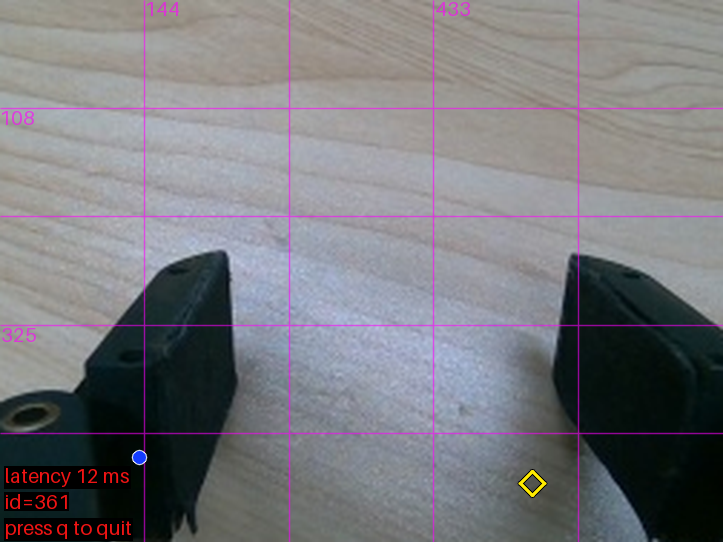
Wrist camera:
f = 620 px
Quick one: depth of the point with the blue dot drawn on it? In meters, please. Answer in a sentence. In this image, the depth of the point with the blue dot drawn on it is roughly 0.064 meters.
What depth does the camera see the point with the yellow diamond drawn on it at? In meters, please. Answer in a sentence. The point with the yellow diamond drawn on it has a depth from the camera of 0.099 meters.
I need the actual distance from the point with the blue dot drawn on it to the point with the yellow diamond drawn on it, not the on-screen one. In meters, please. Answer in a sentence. The distance separating the point with the blue dot drawn on it and the point with the yellow diamond drawn on it is roughly 0.063 meters.
